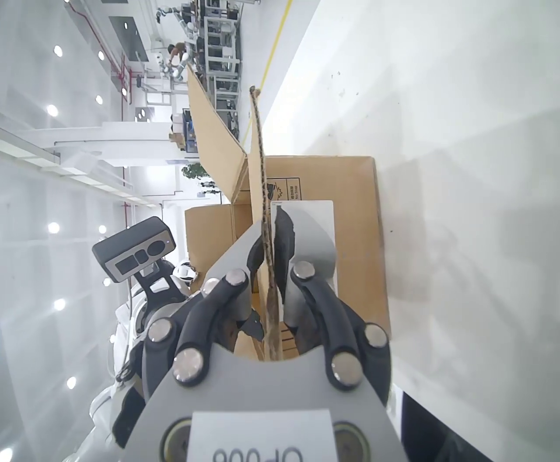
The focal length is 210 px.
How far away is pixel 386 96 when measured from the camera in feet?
0.737

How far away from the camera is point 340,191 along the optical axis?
0.790 ft

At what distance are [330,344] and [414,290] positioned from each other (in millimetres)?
207

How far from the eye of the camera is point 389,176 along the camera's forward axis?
234 millimetres

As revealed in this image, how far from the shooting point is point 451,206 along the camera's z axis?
0.170 meters

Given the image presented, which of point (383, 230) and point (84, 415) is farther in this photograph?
point (84, 415)

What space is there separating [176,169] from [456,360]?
667.2 centimetres

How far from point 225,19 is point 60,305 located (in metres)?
6.392

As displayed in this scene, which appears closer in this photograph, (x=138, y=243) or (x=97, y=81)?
(x=138, y=243)

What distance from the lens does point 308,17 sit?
151.1 cm

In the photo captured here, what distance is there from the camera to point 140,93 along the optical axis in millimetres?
5577

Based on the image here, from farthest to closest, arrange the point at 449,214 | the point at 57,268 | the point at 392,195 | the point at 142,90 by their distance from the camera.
the point at 142,90 → the point at 57,268 → the point at 392,195 → the point at 449,214

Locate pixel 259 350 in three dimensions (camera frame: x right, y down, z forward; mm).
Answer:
(-16, 164, 264)

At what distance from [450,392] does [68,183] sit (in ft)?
19.062

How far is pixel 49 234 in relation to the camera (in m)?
3.537

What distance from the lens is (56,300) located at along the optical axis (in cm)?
362.2

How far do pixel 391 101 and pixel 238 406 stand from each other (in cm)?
28.4

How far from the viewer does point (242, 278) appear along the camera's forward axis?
84mm

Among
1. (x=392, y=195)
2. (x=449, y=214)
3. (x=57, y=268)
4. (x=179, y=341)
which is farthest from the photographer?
(x=57, y=268)

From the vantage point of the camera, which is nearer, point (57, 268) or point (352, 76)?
point (352, 76)

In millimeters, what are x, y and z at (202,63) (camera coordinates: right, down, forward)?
(-1496, -3460, 4375)

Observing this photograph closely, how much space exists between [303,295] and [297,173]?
0.172 meters

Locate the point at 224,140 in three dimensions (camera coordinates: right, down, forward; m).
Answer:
(-0.055, -0.095, 0.240)
